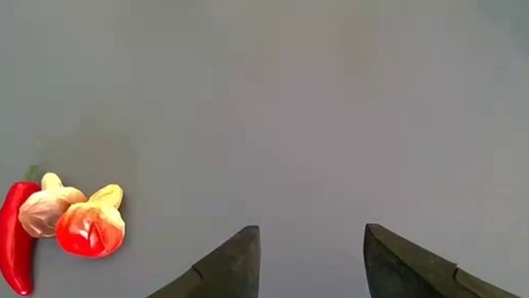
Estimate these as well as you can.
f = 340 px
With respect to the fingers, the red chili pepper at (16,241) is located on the left.
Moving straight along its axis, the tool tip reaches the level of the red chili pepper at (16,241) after 38 mm.
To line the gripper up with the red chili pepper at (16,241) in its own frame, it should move 131 mm to the left and 22 mm down.
